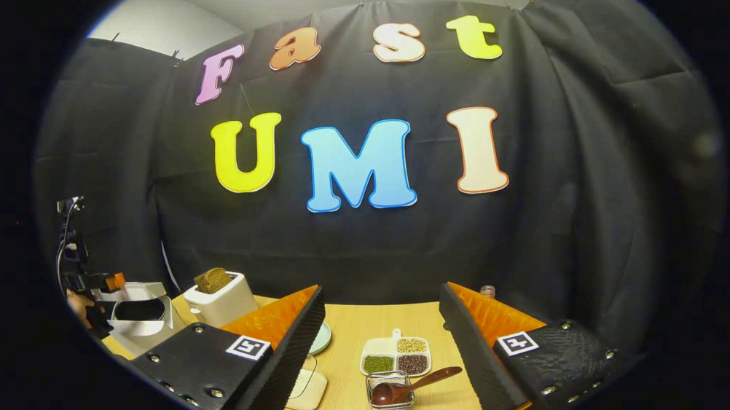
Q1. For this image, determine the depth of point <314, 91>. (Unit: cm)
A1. About 72.2 cm

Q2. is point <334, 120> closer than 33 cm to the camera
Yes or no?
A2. No

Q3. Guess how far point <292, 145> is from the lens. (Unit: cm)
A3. About 74.5 cm

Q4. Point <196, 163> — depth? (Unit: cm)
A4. About 78.0 cm

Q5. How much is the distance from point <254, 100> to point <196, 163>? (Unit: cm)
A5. About 38.6 cm

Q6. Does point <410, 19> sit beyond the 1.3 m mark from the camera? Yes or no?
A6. No

